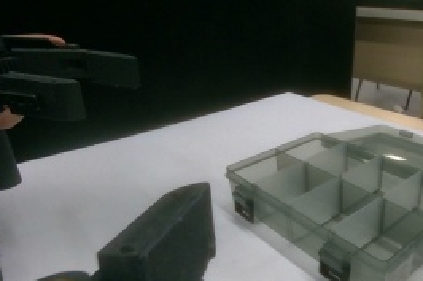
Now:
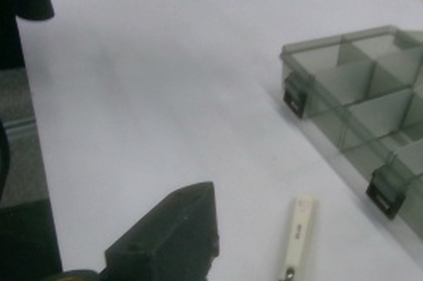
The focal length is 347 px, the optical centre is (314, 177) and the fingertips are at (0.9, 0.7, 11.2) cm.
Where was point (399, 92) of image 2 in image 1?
[329, 182]
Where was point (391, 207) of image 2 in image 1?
[342, 278]
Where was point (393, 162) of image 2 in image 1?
[333, 238]
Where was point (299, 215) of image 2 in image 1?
out of view
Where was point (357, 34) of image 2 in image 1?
[288, 144]
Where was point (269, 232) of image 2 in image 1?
out of view
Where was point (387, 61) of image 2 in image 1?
[316, 160]
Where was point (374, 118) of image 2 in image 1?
[314, 207]
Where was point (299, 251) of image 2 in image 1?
out of view
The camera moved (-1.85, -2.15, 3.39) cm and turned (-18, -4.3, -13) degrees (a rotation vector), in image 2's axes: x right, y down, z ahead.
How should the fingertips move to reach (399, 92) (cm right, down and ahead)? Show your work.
In image 1: (329, 182)
Lens distortion: small
Corrected for the turn = (329, 182) rotated by (18, 4.3, 13) degrees = (368, 77)
Disparity in x = 368 - 399 = -31 px
Pixels from centre = 368 - 314 = 54 px
Depth = (focal length * move right - pixels from centre * move ahead) / disparity = (347 * (-1.85) - 54 * 3.39) / (-31) = (-641.95 - 183.06) / (-31) = -825.01 / (-31) = 26.6 cm
Right of the camera = (x - centre x) * depth / focal length = (399 - 314) * 26.6 / 347 = 6.5 cm
Down from the camera = (y - centre y) * depth / focal length = (92 - 177) * 26.6 / 347 = -6.5 cm
Offset = (right, down, depth) - fingertips = (6.5, -6.5, 26.6) - (0.9, 0.7, 11.2) = (5.6, -7.2, 15.4) cm
Between the fingers? no
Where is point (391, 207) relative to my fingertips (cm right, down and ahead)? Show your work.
In image 1: (342, 278)
Lens distortion: small
Corrected for the turn = (342, 278) rotated by (18, 4.3, 13) degrees = (356, 174)
Disparity in x = 356 - 391 = -35 px
Pixels from centre = 356 - 314 = 42 px
Depth = (focal length * move right - pixels from centre * move ahead) / disparity = (347 * (-1.85) - 42 * 3.39) / (-35) = (-641.95 - 142.38) / (-35) = -784.33 / (-35) = 22.4 cm
Right of the camera = (x - centre x) * depth / focal length = (391 - 314) * 22.4 / 347 = 5.0 cm
Down from the camera = (y - centre y) * depth / focal length = (207 - 177) * 22.4 / 347 = 1.9 cm
Offset = (right, down, depth) - fingertips = (5.0, 1.9, 22.4) - (0.9, 0.7, 11.2) = (4.1, 1.2, 11.2) cm
Between the fingers? no
